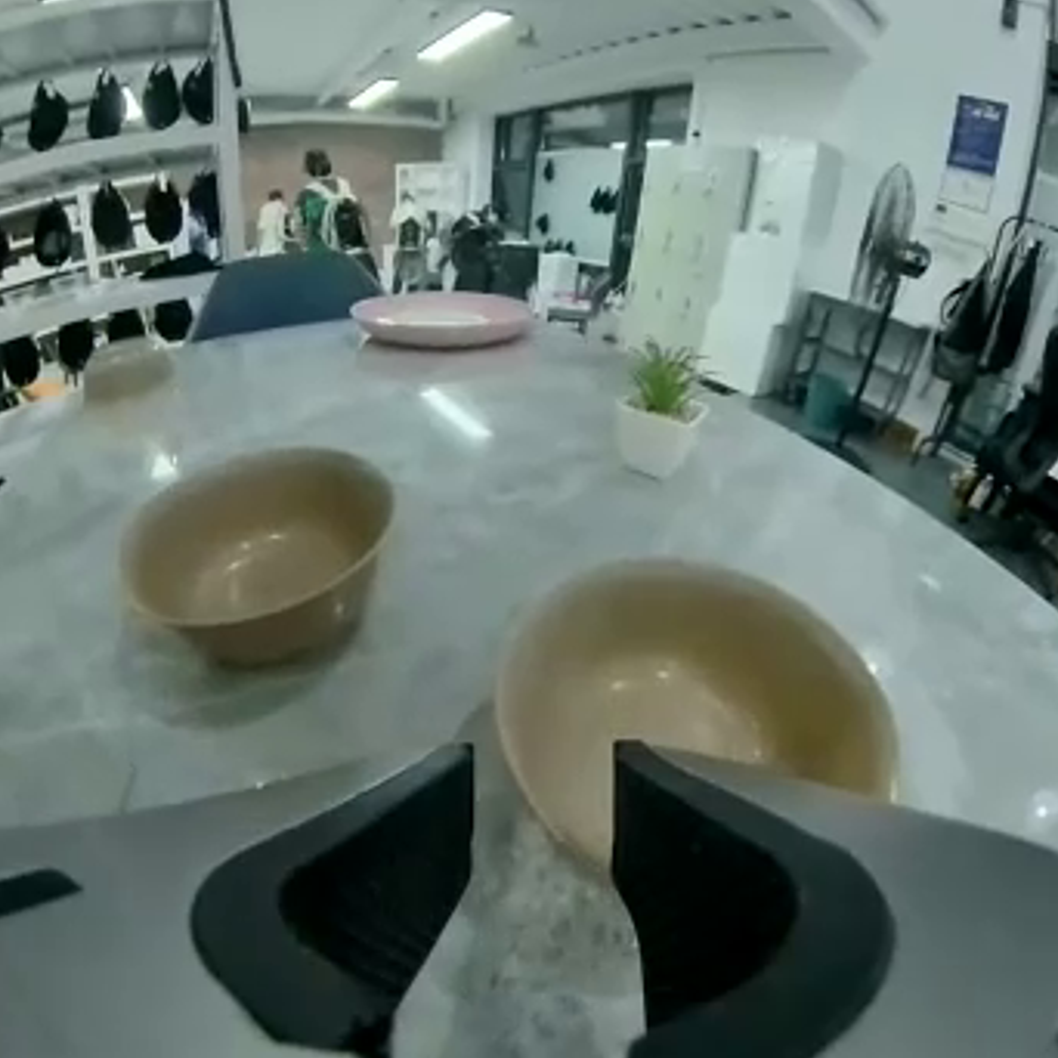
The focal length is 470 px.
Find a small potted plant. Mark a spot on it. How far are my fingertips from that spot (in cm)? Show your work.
Where the fingertips would meet: pixel (504, 736), depth ≈ 10.7 cm
Small potted plant: pixel (663, 412), depth ≈ 29.5 cm
Ahead = object depth - fingertip depth = 29.5 - 10.7 = 18.8 cm
Right of the fingertips ≈ 9.1 cm
Down from the fingertips ≈ -12.1 cm
Straight-line distance = sqrt(ahead^2 + right^2 + down^2) = sqrt(18.8^2 + 9.1^2 + (-12.1)^2) = 24.1 cm
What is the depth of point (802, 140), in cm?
213.0
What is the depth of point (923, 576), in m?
0.25
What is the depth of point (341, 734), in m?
0.15
